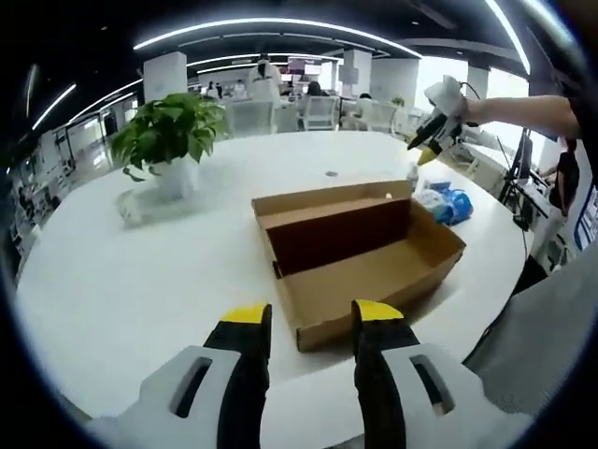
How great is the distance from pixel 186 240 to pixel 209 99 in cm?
40.5

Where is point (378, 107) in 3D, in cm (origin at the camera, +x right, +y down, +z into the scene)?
(113.1, -174.9, 266.4)

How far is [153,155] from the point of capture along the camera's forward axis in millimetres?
352

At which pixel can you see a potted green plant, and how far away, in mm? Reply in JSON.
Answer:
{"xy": [168, 131], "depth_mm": 347}

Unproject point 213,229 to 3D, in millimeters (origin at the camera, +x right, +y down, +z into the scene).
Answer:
(-205, 27, 397)

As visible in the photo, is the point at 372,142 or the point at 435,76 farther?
the point at 435,76

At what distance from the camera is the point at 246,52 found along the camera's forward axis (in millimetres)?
4301

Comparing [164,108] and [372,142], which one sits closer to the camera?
[164,108]

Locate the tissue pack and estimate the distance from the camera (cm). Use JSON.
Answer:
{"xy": [448, 203], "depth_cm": 40.6}

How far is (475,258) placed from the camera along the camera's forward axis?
33.4cm

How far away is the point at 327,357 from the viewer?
208 mm

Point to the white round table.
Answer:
[140, 281]

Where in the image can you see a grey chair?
[542, 346]

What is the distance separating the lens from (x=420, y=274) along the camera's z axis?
311mm

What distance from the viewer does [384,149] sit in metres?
0.899

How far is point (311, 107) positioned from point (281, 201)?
2.575 m

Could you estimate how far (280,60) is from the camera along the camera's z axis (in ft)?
15.686

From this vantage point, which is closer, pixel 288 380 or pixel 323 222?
pixel 288 380

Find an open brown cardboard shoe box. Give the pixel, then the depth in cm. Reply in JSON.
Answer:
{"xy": [374, 267], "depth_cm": 33.0}

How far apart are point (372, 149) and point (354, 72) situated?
11.204 ft

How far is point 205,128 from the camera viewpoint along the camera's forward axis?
0.457 meters

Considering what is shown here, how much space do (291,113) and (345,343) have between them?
3.113 metres

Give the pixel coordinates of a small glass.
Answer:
[128,208]
